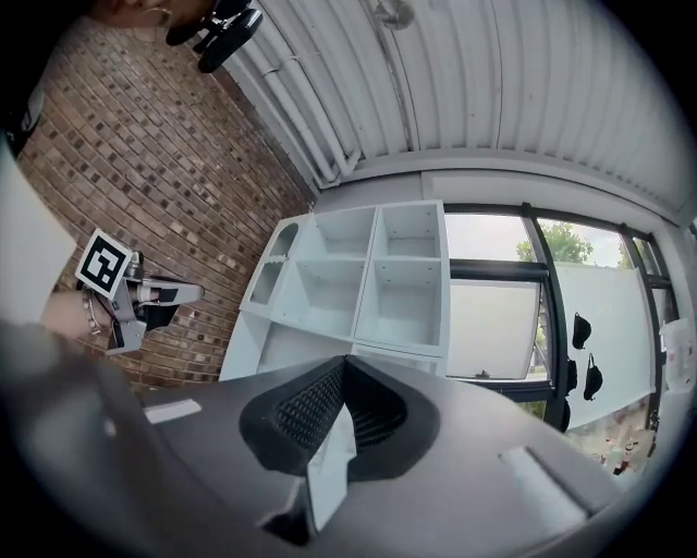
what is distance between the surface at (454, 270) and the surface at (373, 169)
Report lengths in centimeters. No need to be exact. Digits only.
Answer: 113
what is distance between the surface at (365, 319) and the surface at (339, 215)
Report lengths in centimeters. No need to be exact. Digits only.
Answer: 60
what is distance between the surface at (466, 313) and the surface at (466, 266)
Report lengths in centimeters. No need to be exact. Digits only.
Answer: 34
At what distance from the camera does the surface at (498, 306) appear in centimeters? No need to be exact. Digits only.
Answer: 95
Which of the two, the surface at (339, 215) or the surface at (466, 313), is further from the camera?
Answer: surface at (466, 313)
